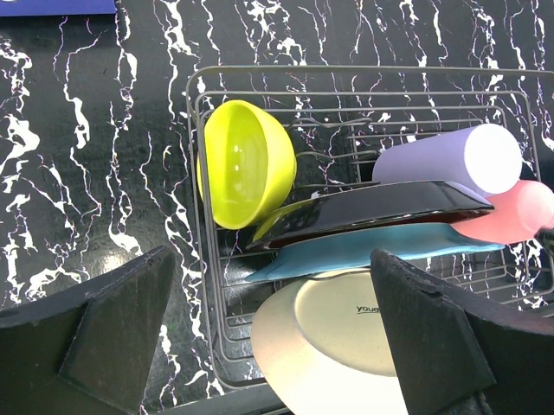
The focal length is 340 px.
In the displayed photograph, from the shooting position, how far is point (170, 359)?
13.49 inches

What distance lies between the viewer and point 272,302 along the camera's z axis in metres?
0.31

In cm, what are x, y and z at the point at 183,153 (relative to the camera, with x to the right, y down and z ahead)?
(-10.2, -6.2, 36.4)

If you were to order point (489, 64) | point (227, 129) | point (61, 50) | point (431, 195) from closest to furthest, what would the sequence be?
point (431, 195) → point (227, 129) → point (61, 50) → point (489, 64)

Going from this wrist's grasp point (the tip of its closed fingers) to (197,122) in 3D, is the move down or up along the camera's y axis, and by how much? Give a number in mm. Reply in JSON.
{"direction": "up", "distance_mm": 96}

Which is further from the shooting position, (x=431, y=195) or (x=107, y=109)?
(x=107, y=109)

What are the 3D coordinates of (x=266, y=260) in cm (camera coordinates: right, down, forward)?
(-1.3, 5.5, 37.5)

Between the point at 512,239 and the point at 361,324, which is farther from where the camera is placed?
the point at 512,239

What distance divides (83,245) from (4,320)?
29.8 cm

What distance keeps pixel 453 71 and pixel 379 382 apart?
1.413 ft

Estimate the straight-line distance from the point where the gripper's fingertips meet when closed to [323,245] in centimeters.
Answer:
9.7

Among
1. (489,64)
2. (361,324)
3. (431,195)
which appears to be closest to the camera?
(431,195)

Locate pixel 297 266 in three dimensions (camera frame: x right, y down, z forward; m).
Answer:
(0.014, 0.042, 0.251)

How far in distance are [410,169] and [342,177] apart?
0.309ft

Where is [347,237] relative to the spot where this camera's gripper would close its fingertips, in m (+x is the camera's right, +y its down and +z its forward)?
(0.050, -0.001, 0.084)

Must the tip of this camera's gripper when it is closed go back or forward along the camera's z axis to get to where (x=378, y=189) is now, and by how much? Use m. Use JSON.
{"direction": "forward", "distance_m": 0.073}

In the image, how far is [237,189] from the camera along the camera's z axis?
1.075 feet

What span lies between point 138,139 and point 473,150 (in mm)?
319

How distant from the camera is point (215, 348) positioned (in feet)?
1.17

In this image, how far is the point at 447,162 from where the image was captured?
11.43 inches

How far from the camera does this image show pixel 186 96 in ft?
1.20

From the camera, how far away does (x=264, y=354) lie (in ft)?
0.86

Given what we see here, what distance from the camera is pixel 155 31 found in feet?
1.20

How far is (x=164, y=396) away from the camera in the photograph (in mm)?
338

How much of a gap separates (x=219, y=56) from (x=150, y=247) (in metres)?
0.23

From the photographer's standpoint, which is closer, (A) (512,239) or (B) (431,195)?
(B) (431,195)
